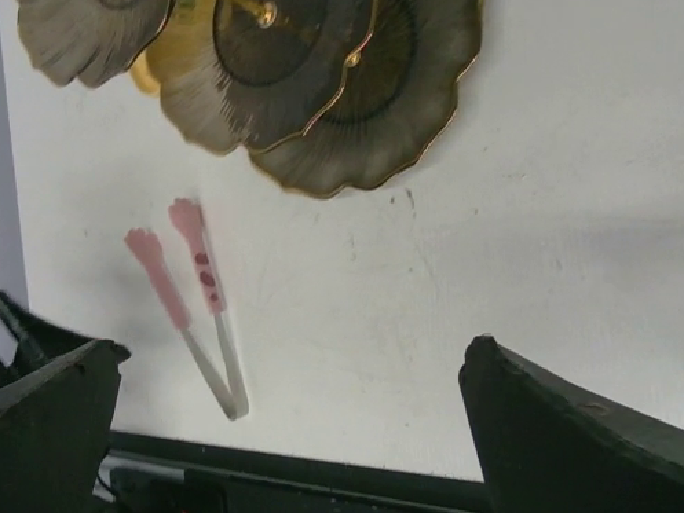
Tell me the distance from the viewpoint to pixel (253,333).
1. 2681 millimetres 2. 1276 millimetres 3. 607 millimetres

3

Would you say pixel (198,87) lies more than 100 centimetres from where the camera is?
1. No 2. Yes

1

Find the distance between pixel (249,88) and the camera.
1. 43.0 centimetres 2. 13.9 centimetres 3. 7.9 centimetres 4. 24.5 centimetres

1

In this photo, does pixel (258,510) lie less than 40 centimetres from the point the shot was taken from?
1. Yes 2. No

2

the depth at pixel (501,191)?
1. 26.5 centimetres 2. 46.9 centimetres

2

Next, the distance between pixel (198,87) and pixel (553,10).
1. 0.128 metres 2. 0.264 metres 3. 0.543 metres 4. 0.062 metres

2

